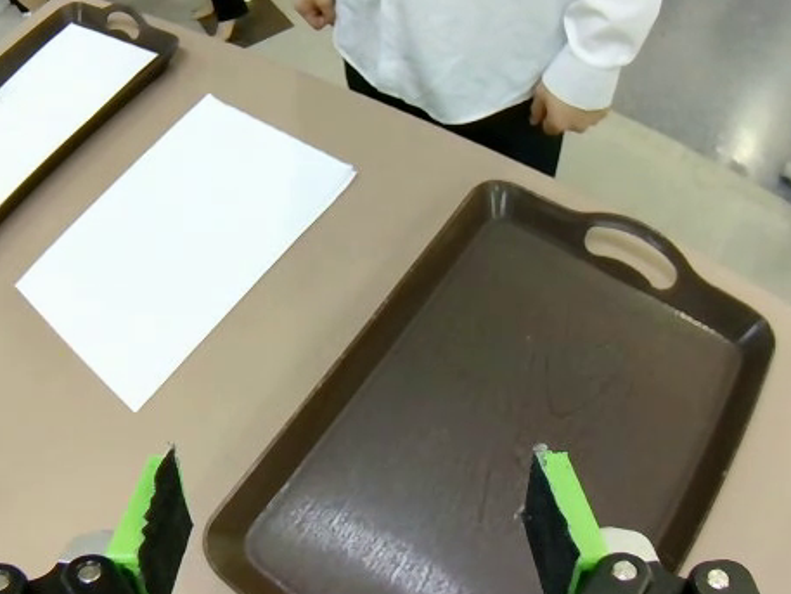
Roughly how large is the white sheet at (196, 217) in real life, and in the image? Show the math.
Actual span ~ 30.7 cm
Endpoints: (75, 348), (278, 131)
Span in the image = sqrt((278 - 75)**2 + (348 - 131)**2) = 297 px
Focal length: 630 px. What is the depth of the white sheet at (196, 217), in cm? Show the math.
Depth = focal length * actual span / span in the image = 630 * 30.7 / 297 = 65.1 cm
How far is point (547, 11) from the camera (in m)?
0.56
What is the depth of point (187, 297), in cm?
58.0
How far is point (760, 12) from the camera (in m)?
1.70
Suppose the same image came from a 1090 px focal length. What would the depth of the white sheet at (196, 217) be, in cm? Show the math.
Depth = focal length * actual span / span in the image = 1090 * 30.7 / 297 = 112.7 cm
